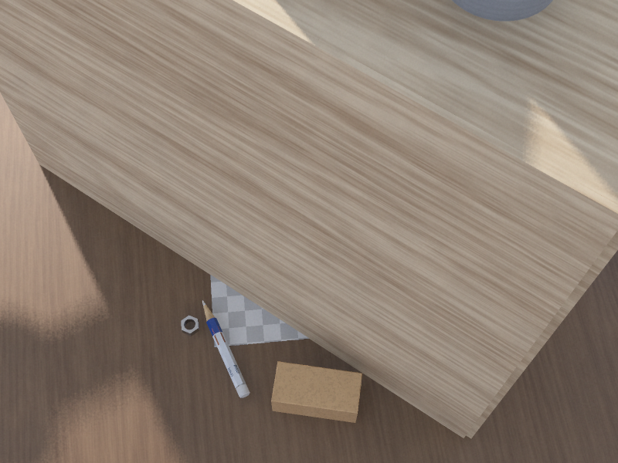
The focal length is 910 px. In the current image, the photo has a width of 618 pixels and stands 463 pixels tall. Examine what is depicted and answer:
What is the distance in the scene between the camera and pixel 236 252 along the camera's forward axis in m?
0.79

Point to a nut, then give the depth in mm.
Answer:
(188,320), 873 mm

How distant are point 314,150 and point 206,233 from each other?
0.909ft

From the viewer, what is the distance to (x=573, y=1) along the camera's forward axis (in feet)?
1.52

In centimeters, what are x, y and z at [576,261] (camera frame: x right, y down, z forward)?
(13.7, 1.5, 46.7)

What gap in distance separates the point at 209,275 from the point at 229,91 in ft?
1.24

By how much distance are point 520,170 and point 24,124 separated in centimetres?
57.6

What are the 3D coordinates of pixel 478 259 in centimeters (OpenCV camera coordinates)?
(9.9, 1.6, 53.0)

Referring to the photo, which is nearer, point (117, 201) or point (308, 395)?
point (308, 395)

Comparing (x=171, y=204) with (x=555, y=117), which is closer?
(x=555, y=117)

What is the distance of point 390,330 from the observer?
2.353 feet

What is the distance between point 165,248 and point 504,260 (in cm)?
47.2

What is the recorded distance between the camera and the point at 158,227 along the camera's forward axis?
2.863 feet

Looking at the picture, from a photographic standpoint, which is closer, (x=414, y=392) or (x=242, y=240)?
(x=242, y=240)

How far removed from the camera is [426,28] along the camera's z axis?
0.46 meters

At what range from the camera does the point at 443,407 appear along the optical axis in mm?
794

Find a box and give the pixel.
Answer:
[316, 392]

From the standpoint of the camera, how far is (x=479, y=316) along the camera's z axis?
59.4 centimetres

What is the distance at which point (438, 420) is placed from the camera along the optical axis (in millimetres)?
835
